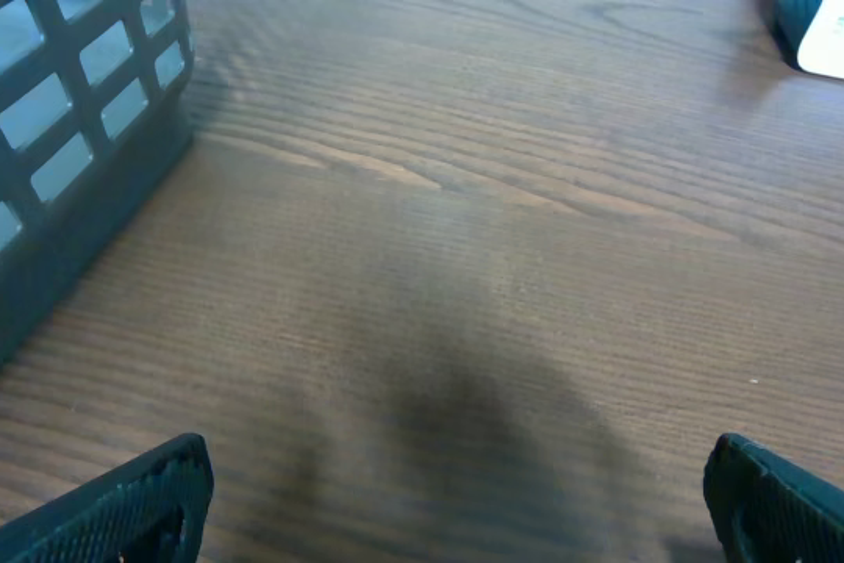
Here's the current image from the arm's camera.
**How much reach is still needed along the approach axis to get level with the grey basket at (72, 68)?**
10.1 cm

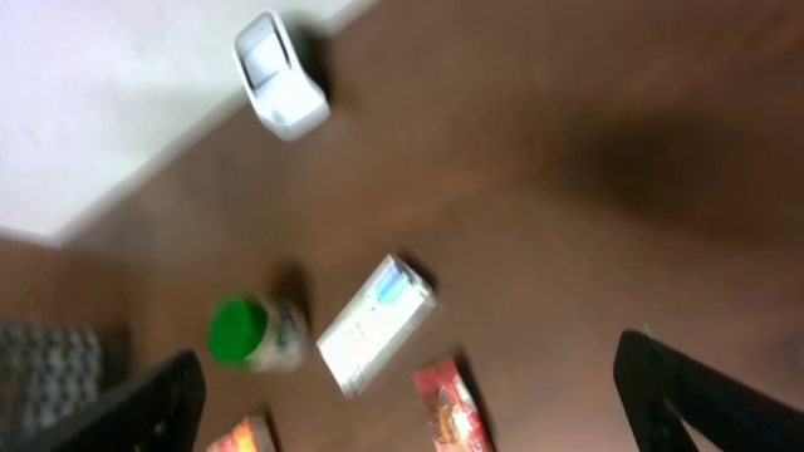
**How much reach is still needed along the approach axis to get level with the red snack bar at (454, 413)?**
16.9 cm

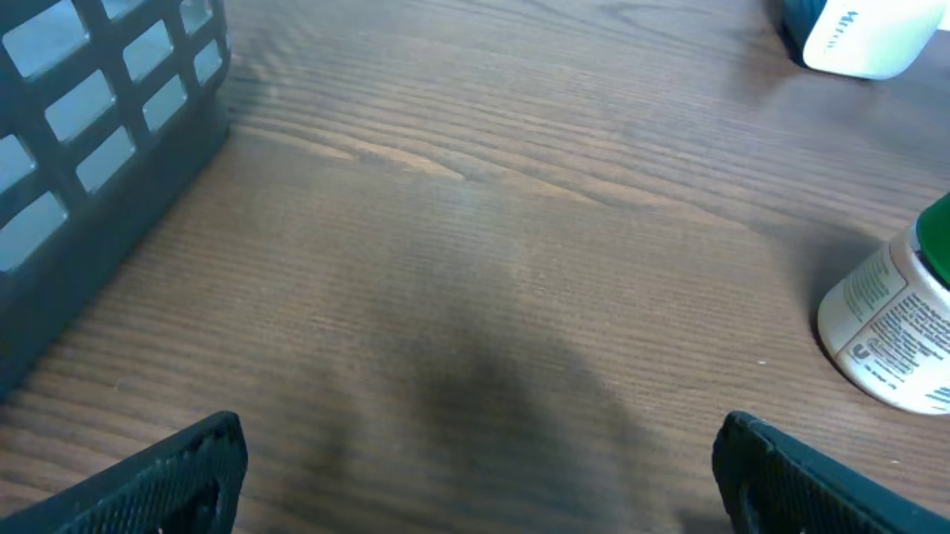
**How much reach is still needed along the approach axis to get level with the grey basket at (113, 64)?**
10.0 cm

